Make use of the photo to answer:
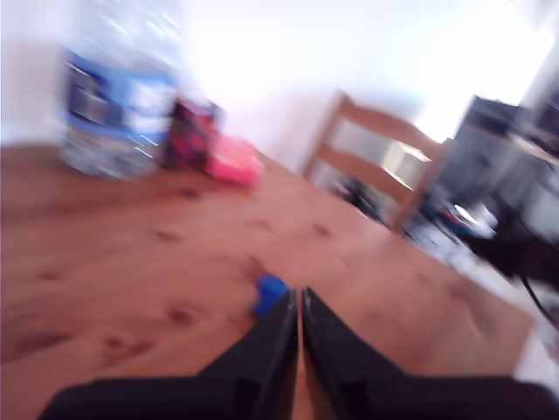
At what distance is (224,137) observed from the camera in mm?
842

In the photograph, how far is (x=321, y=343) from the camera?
9.0 centimetres

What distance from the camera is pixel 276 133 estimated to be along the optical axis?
1050 millimetres

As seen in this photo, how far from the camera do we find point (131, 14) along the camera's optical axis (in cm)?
51.9

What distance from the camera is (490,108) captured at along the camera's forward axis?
7.666 feet

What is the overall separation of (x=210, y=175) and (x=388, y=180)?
1.642ft

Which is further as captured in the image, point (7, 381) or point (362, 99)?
point (362, 99)

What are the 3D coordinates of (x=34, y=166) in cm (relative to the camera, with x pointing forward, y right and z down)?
(57.9, -36.2, -6.8)

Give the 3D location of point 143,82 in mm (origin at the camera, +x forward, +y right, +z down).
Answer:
(550, -192, -182)

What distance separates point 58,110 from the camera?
25.37 inches

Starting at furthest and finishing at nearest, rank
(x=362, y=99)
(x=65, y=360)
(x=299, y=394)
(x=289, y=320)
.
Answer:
1. (x=362, y=99)
2. (x=299, y=394)
3. (x=65, y=360)
4. (x=289, y=320)

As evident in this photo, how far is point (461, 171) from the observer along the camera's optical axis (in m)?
2.794

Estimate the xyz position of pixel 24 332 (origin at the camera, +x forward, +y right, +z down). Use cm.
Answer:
(33.8, -22.1, 10.1)

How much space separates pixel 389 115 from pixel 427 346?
2.286 feet

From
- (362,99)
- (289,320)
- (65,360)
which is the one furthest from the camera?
(362,99)

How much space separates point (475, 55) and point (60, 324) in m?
1.813

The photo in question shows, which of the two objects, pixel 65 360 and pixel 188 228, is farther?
pixel 188 228

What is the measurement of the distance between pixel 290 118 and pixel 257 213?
0.474 m

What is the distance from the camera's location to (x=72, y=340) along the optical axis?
345mm

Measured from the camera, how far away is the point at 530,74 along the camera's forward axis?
221.9 centimetres

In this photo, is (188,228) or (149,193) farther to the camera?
(149,193)

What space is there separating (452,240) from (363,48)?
1.015 meters

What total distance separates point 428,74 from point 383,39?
1.354 feet
